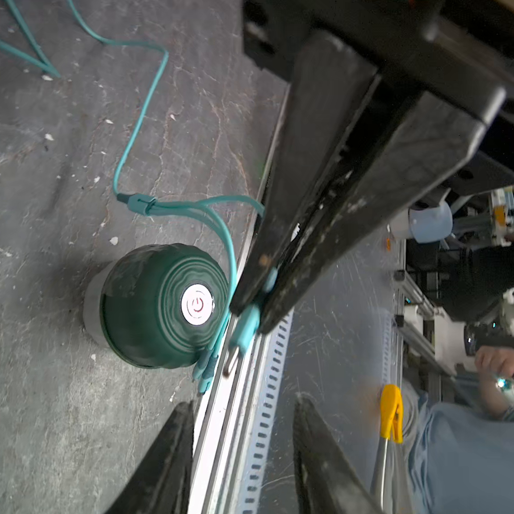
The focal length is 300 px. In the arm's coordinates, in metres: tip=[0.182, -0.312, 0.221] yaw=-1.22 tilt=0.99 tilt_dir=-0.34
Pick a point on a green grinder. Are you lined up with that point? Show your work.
Green grinder: pixel (156, 299)
Going straight down, the gripper lands at: (61, 365)
Error right in the image ≈ 0.019 m
Error up in the image ≈ 0.043 m
Image right, in the arm's axes = (cos(yaw), sin(yaw)) = (cos(-1.22), sin(-1.22)) = (0.344, -0.939)
Image up, in the arm's axes = (-sin(yaw), cos(yaw)) = (0.939, 0.344)
Move = error right × image right + error up × image up = 0.019 × (0.344, -0.939) + 0.043 × (0.939, 0.344) = (0.047, -0.003) m
New position = tip + move = (0.182, -0.312) + (0.047, -0.003) = (0.229, -0.315) m
Length of the move = √(0.047² + (-0.003)²) = 0.047 m
Lined up (within 0.02 m)? 0.047 ≥ 0.02, so no
